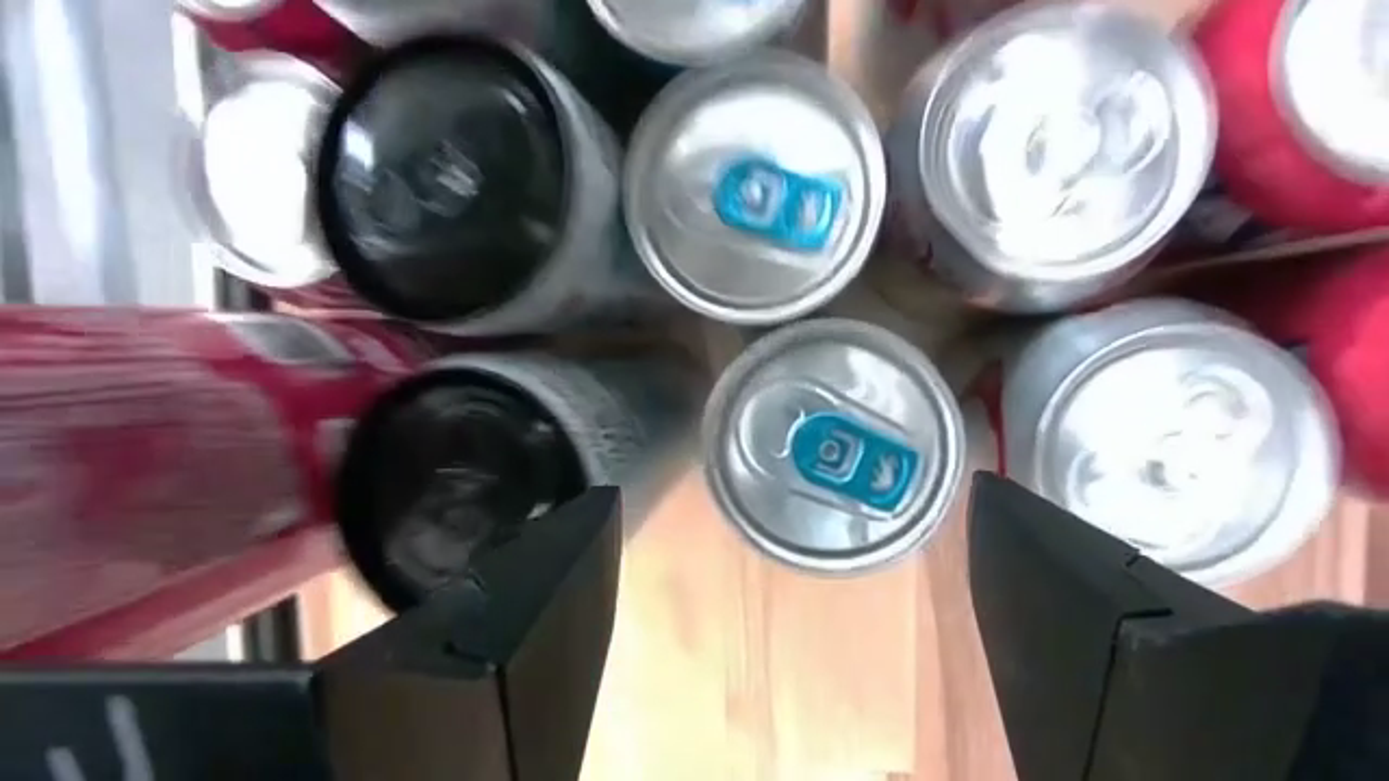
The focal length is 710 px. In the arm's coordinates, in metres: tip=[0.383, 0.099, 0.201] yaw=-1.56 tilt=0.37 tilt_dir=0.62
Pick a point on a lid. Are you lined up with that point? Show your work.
Lid: at (832, 415)
Where the gripper would land: (784, 486)
Offset right in the image ≈ 0.009 m
Offset up in the image ≈ 0.014 m
Image right, in the arm's axes = (cos(yaw), sin(yaw)) = (cos(-1.56), sin(-1.56)) = (0.011, -1.000)
Image up, in the arm's axes = (-sin(yaw), cos(yaw)) = (1.000, 0.011)
Move = offset right × image right + offset up × image up = 0.009 × (0.011, -1.000) + 0.014 × (1.000, 0.011) = (0.014, -0.009) m
Target = tip + move = (0.383, 0.099) + (0.014, -0.009) = (0.397, 0.090) m
Distance to move = √(0.014² + (-0.009)²) = 0.017 m
Lined up (within 0.02 m)? 0.017 < 0.02, so yes
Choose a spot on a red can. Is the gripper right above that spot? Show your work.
Red can: at (181, 411)
Where the gripper would land: (784, 486)
Offset right in the image ≈ -0.084 m
Offset up in the image ≈ 0.017 m
Image right, in the arm's axes = (cos(yaw), sin(yaw)) = (cos(-1.56), sin(-1.56)) = (0.011, -1.000)
Image up, in the arm's axes = (-sin(yaw), cos(yaw)) = (1.000, 0.011)
Move = offset right × image right + offset up × image up = -0.084 × (0.011, -1.000) + 0.017 × (1.000, 0.011) = (0.016, 0.084) m
Target = tip + move = (0.383, 0.099) + (0.016, 0.084) = (0.399, 0.183) m
Distance to move = √(0.016² + 0.084²) = 0.086 m
Lined up (within 0.02 m)? 0.086 ≥ 0.02, so no
